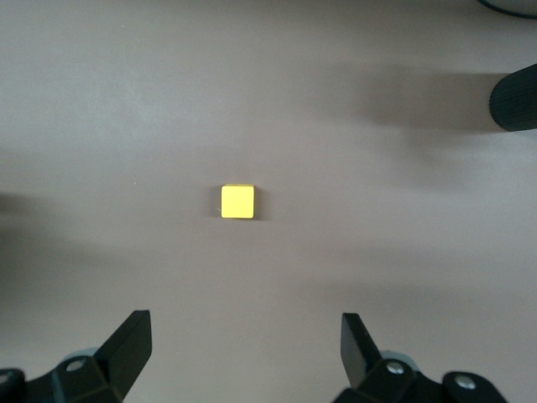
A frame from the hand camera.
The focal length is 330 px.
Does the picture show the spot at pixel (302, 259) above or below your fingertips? above
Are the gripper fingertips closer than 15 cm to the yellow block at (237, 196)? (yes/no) no
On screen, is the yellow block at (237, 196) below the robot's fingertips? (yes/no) no
